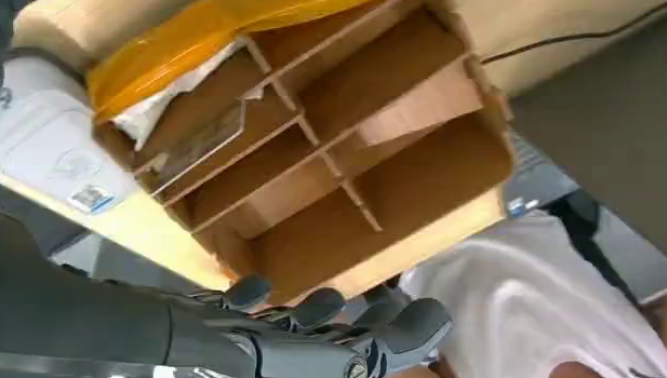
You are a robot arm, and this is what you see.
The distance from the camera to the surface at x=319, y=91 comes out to 0.300m.
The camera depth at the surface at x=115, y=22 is 0.287m.
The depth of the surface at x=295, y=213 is 0.361m.
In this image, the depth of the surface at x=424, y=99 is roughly 0.297m.
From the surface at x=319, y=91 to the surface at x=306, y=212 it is 0.099m.
